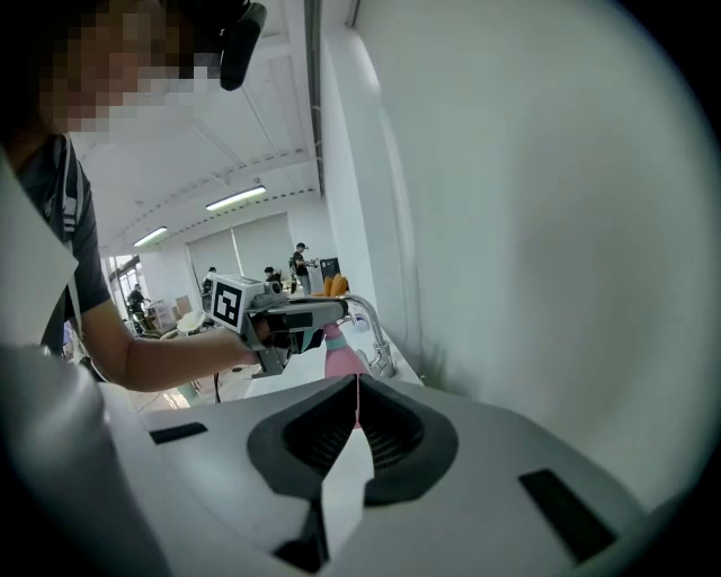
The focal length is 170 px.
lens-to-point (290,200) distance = 318 centimetres.
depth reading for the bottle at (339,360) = 23 centimetres.
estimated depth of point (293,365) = 61 centimetres.
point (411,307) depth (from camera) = 73 centimetres.
